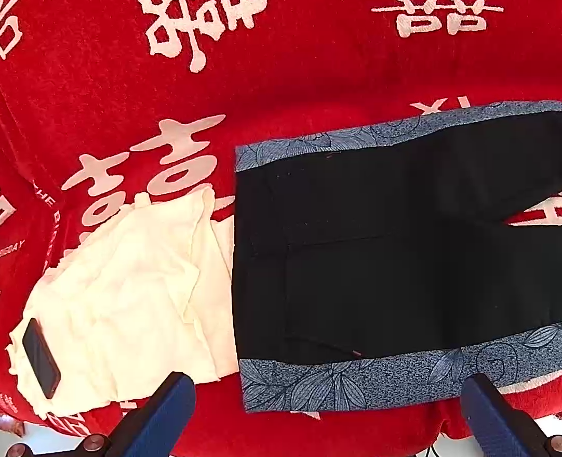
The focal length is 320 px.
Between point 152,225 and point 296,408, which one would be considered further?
point 152,225

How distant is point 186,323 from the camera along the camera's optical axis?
0.35 meters

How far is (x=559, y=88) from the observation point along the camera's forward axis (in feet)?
1.24

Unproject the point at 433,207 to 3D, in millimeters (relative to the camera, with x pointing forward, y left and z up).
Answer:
(349, -182, 30)

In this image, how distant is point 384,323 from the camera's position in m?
0.30

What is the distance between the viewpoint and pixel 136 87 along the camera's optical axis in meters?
0.48

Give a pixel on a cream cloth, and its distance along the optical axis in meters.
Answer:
(132, 301), 0.385 meters

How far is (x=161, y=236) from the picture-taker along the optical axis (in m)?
0.43

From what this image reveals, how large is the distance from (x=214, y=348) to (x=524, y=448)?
12.50 inches

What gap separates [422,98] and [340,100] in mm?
140

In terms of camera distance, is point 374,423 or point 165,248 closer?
point 374,423

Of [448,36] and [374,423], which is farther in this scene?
[448,36]

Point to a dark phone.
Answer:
(40, 358)

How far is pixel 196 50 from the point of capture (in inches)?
17.36

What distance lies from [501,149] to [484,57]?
0.595 ft

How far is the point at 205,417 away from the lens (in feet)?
1.00

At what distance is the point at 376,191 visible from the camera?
1.253 feet

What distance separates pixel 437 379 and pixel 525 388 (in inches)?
4.46

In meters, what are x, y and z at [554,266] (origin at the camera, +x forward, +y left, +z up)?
(0.265, -0.316, -0.031)
